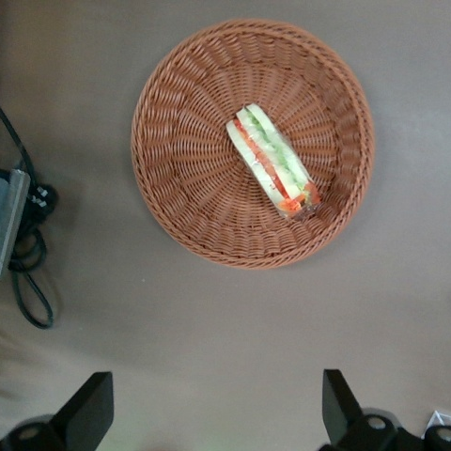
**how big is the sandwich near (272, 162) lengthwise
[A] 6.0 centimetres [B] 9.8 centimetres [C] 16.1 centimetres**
C

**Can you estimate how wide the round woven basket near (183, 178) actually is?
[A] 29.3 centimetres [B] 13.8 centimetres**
A

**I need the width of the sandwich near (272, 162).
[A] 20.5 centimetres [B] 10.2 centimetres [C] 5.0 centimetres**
C

